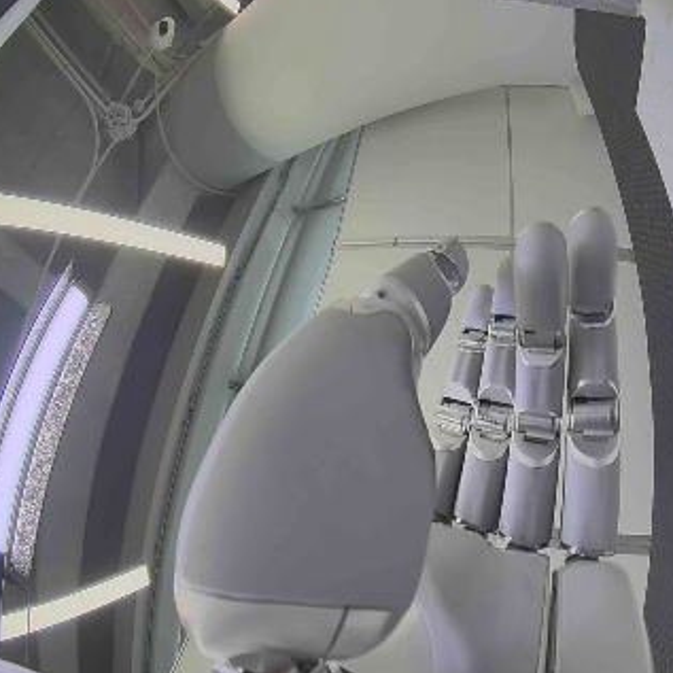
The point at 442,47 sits 39.8 inches from the camera.
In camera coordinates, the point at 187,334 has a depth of 71.0 inches.
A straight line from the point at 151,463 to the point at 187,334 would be 26.9 inches long.
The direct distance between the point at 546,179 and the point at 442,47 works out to 26.6 inches.
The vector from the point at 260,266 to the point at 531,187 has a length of 70.0 inches.
